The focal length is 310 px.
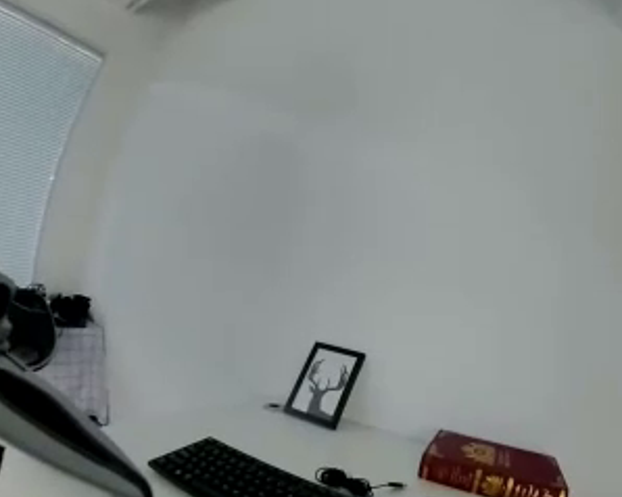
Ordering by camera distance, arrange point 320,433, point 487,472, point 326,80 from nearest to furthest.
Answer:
1. point 487,472
2. point 320,433
3. point 326,80

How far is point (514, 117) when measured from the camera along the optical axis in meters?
0.706

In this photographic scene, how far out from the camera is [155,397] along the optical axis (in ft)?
4.084

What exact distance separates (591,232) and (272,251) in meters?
0.866

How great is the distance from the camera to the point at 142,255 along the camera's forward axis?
1514 millimetres

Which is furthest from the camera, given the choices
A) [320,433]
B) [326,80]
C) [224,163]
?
[224,163]

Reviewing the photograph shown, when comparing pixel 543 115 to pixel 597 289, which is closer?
pixel 597 289

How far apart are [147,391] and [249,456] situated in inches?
42.42

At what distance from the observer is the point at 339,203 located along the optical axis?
923mm

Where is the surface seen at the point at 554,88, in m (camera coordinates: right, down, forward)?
(0.571, -0.468, 0.668)

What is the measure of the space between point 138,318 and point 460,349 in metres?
1.373

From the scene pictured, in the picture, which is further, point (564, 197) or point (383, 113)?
point (383, 113)

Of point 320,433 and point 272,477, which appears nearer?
point 272,477

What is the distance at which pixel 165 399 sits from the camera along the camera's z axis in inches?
47.15

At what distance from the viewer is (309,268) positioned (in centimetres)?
91.9

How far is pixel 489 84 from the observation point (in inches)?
30.46

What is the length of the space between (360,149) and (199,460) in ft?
2.767

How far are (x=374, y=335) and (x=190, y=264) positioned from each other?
806 mm

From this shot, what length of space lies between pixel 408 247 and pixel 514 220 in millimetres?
263

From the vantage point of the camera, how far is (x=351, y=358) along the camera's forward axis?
2.474 ft

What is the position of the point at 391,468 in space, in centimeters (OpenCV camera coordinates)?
(12.3, 39.2, 46.3)

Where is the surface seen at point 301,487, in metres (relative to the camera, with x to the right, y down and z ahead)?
(-0.035, 0.319, 0.363)

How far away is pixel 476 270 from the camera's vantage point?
64.9cm
